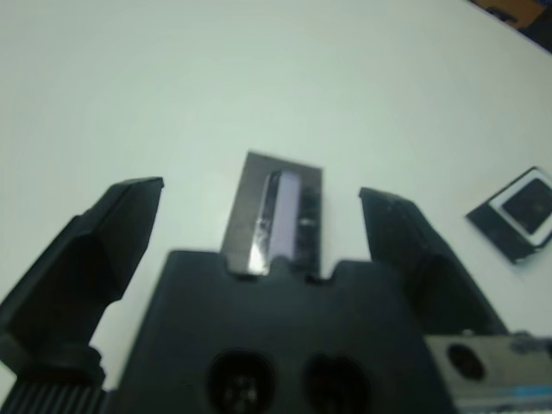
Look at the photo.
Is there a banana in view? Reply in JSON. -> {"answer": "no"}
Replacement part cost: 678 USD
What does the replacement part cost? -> The replacement part costs 678 USD.
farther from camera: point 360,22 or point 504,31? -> point 504,31
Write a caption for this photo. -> A dark robot gripper reaches over a small rectangular object on a pale surface.
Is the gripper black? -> Yes, mostly black.
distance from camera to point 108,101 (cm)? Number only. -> 21.0
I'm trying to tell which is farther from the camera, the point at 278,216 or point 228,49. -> point 228,49
